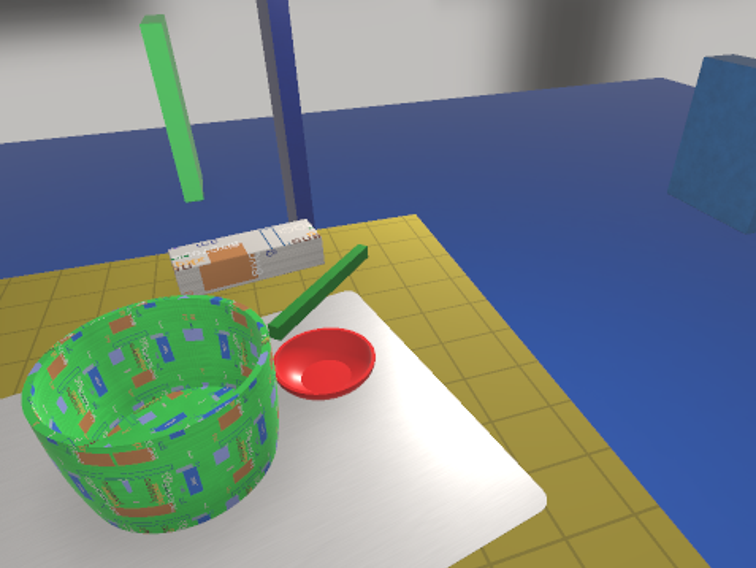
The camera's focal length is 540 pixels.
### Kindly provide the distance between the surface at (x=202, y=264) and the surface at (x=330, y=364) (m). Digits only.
0.195

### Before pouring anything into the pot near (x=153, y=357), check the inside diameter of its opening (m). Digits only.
0.140

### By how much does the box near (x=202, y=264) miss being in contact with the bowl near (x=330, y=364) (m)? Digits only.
0.146

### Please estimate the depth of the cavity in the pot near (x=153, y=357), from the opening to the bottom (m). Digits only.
0.085

